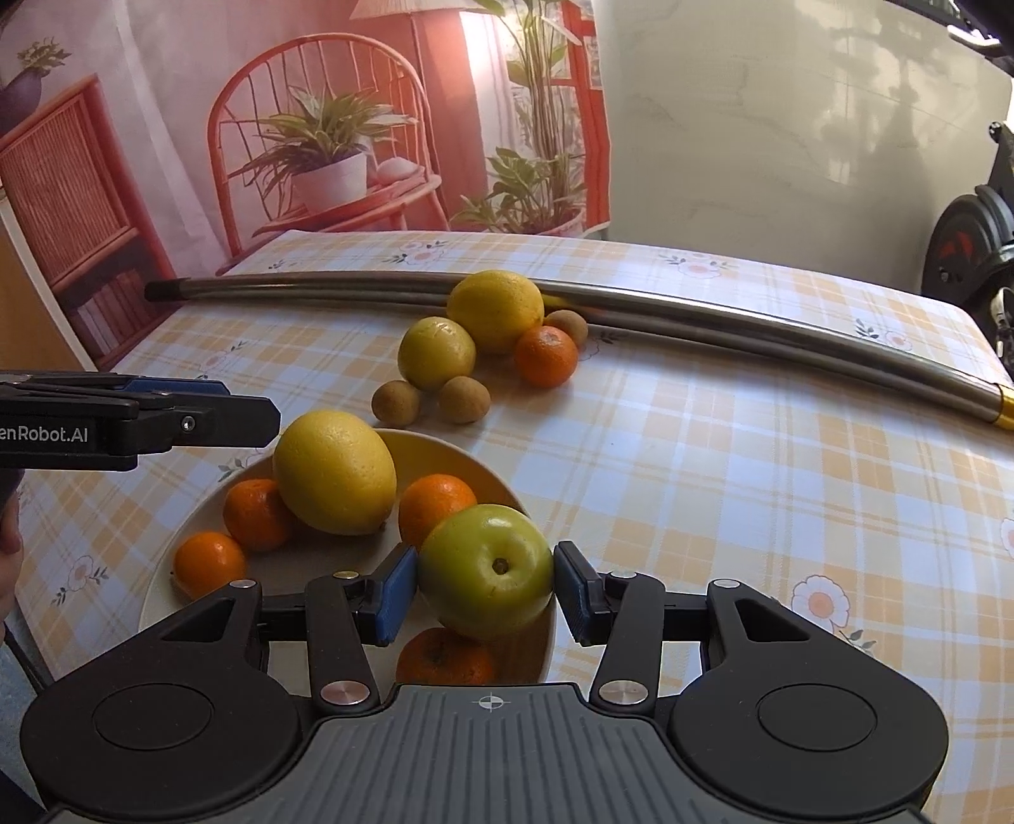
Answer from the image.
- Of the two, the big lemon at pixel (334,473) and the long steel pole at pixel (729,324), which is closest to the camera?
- Closer: the big lemon
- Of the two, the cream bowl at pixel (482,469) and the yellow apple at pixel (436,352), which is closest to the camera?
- Closer: the cream bowl
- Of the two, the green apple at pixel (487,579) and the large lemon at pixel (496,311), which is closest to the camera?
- Closer: the green apple
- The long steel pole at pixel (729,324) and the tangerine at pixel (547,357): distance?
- roughly 12.3 centimeters
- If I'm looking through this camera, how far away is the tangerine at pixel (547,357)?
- The camera is 26.4 centimeters from the tangerine at pixel (547,357).
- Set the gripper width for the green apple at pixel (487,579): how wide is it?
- 3.8 centimeters or so.
